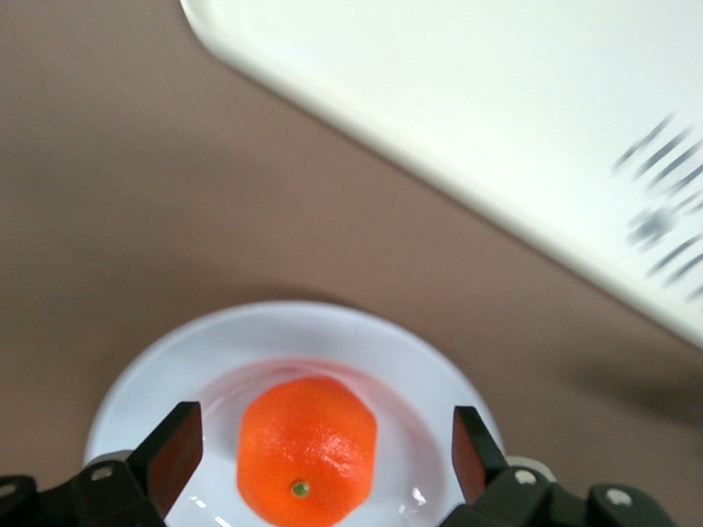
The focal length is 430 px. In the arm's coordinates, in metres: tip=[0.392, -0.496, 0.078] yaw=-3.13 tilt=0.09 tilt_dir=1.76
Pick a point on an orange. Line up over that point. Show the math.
Orange: at (307, 450)
Going straight down, the gripper lands at: (333, 365)
Gap right in the picture ≈ -0.011 m
Gap up in the picture ≈ -0.027 m
Picture right, in the arm's axes = (cos(yaw), sin(yaw)) = (cos(-3.13), sin(-3.13)) = (-1.000, -0.012)
Picture up, in the arm's axes = (-sin(yaw), cos(yaw)) = (0.012, -1.000)
Move = gap right × picture right + gap up × picture up = -0.011 × (-1.000, -0.012) + (-0.027) × (0.012, -1.000) = (0.011, 0.027) m
Target = tip + move = (0.392, -0.496) + (0.011, 0.027) = (0.403, -0.469) m
Length of the move = √(0.011² + 0.027²) = 0.029 m
Lined up already (within 0.02 m)? 0.029 ≥ 0.02, so no
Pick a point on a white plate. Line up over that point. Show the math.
White plate: at (363, 339)
Going straight down, the gripper lands at: (333, 365)
Gap right in the picture ≈ 0.016 m
Gap up in the picture ≈ 0.015 m
Picture right, in the arm's axes = (cos(yaw), sin(yaw)) = (cos(-3.13), sin(-3.13)) = (-1.000, -0.012)
Picture up, in the arm's axes = (-sin(yaw), cos(yaw)) = (0.012, -1.000)
Move = gap right × picture right + gap up × picture up = 0.016 × (-1.000, -0.012) + 0.015 × (0.012, -1.000) = (-0.016, -0.015) m
Target = tip + move = (0.392, -0.496) + (-0.016, -0.015) = (0.376, -0.511) m
Length of the move = √((-0.016)² + (-0.015)²) = 0.022 m
Lined up already (within 0.02 m)? 0.022 ≥ 0.02, so no
